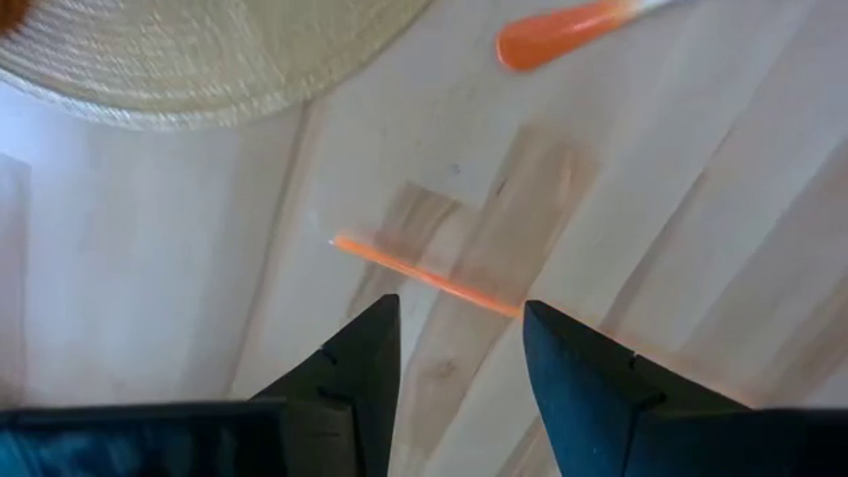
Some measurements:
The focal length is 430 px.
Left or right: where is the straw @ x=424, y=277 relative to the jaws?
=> The straw @ x=424, y=277 lies to the gripper's left.
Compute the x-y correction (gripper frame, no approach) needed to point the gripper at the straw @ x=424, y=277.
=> In the gripper frame, pointing the fingers straight at the straw @ x=424, y=277 calls for a shift of 12 millimetres left and 42 millimetres down.
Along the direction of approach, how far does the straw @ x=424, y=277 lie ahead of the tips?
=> Measured along the approach axis, the fingertips are short of the straw @ x=424, y=277 by 116 millimetres.
